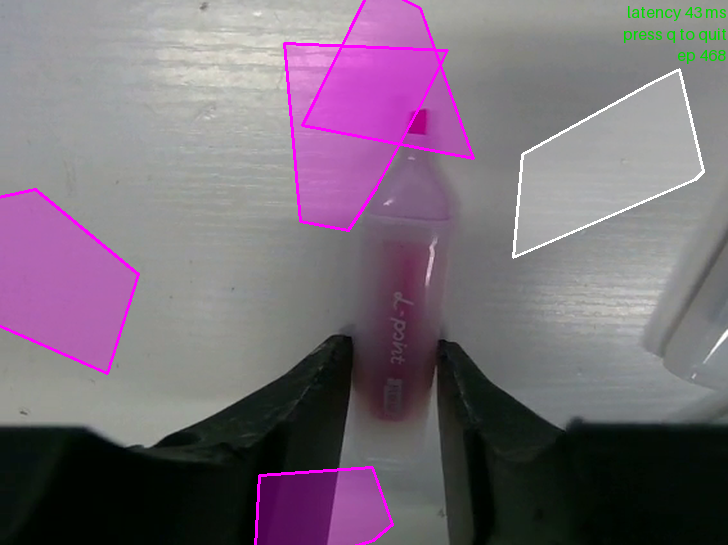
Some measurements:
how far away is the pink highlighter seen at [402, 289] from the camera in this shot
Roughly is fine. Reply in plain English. It's 134 millimetres away.
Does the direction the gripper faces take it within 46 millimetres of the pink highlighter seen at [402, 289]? Yep
